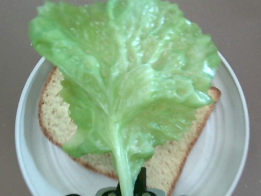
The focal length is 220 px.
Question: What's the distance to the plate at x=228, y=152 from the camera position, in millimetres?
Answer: approximately 184 millimetres

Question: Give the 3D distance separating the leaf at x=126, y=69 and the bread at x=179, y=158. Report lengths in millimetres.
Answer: approximately 97 millimetres

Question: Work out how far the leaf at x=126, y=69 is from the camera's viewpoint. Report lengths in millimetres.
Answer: approximately 128 millimetres

